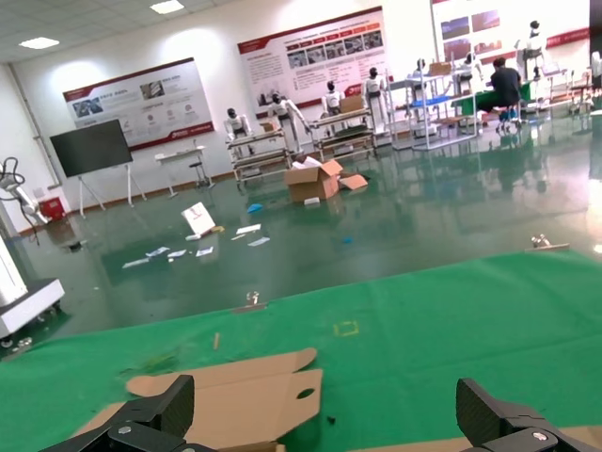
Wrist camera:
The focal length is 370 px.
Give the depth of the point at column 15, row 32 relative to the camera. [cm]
Around 600.9 centimetres.
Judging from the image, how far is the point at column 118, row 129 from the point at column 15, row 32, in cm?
About 206.1 centimetres, straight-line.
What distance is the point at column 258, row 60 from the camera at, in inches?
It's 275.0 inches away.
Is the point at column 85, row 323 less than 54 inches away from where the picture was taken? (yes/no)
no
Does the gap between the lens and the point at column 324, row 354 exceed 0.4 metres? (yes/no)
yes
